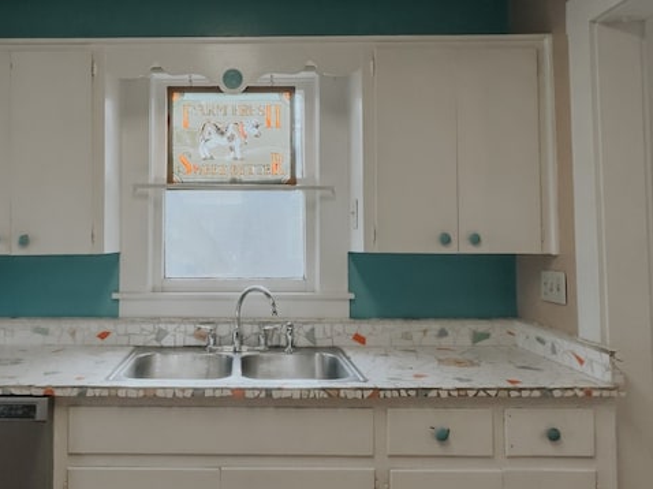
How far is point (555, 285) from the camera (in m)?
1.91
